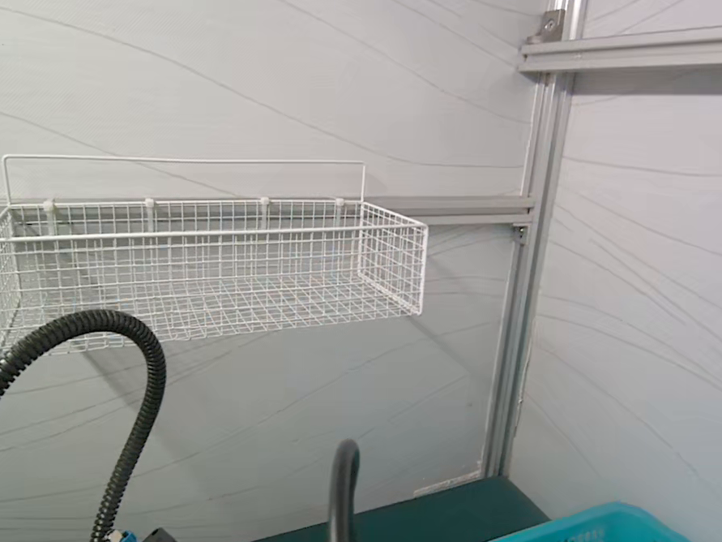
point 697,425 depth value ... 58.8 cm.
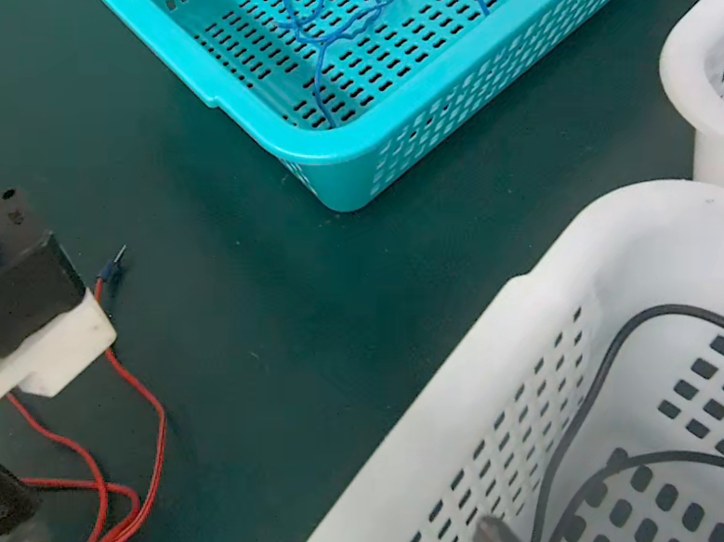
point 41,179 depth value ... 36.3 cm.
